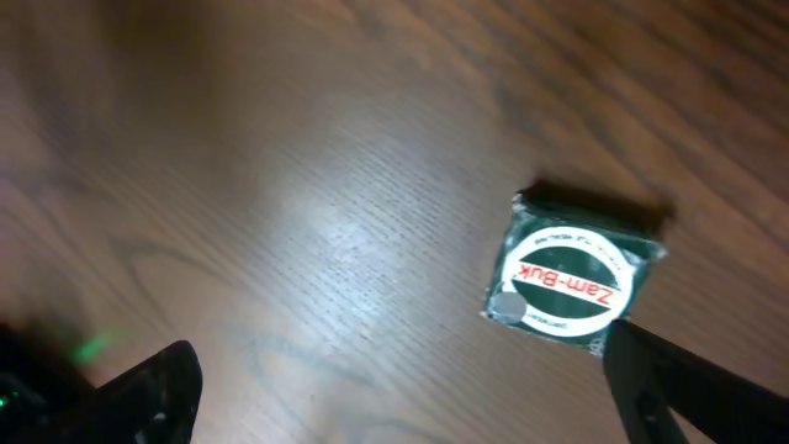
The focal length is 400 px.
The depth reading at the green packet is 0.18 m.
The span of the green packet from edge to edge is 0.06 m.
